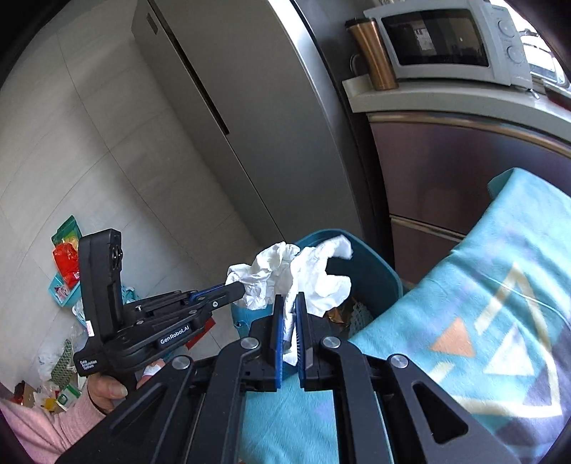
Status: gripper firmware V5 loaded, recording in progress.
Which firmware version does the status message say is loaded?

V5

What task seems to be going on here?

A crumpled white item seems to be getting thrown into a bin using a hand-held gripper.

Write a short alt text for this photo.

A black gripper holds a crumpled white item over a round blue bin in a kitchen.

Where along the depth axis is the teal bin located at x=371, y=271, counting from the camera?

Relative to the camera, the teal bin located at x=371, y=271 sits at a depth of 27.4 centimeters.

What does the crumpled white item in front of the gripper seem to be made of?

Thin paper tissue or soft plastic

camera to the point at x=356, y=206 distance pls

Relative to the camera, the point at x=356, y=206 sits at a depth of 57.8 centimeters.

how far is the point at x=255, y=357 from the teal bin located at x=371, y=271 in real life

Taking depth into account, the teal bin located at x=371, y=271 and the point at x=255, y=357 are 23.3 centimeters apart.

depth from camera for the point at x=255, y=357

From the viewpoint of this photo, the point at x=255, y=357 is 7.6 centimeters away.

